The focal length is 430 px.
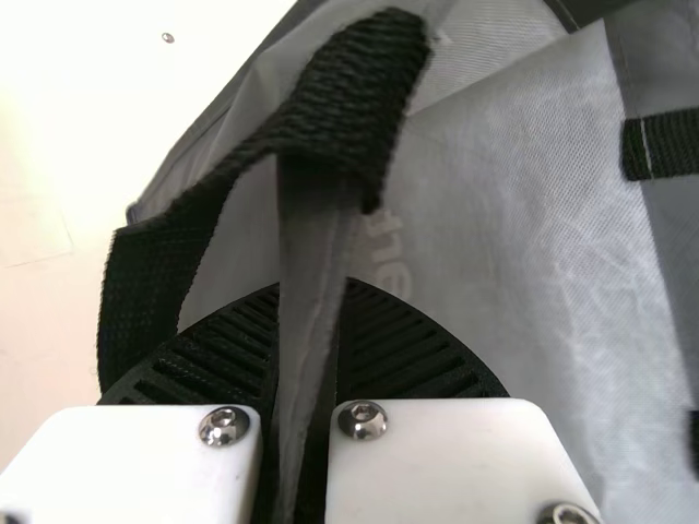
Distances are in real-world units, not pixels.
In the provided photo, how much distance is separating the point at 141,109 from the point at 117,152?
0.065 m

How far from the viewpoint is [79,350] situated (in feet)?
1.259

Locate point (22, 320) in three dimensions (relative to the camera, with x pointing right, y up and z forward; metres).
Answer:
(-0.285, -0.052, 0.369)

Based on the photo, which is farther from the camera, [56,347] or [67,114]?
[67,114]

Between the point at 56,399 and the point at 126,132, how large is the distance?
28.2cm

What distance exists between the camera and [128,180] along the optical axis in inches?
17.95

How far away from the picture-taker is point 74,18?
485mm

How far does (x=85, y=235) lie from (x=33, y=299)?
75mm

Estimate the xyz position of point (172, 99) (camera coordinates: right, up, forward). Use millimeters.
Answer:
(-215, 195, 514)

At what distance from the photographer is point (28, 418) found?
1.153 ft

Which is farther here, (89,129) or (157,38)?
(157,38)

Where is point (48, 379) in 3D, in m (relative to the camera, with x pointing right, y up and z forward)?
(-0.260, -0.102, 0.366)

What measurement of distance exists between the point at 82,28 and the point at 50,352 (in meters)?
0.366

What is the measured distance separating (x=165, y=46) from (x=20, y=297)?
34.7cm

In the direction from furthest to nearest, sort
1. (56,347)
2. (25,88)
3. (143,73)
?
(143,73), (25,88), (56,347)

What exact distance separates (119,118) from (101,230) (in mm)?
137

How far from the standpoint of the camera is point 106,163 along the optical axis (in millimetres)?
450

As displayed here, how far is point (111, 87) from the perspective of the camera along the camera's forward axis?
48.0cm

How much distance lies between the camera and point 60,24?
474 millimetres

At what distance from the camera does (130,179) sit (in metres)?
0.458

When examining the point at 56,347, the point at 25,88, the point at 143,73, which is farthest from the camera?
the point at 143,73

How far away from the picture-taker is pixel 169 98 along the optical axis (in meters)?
0.513
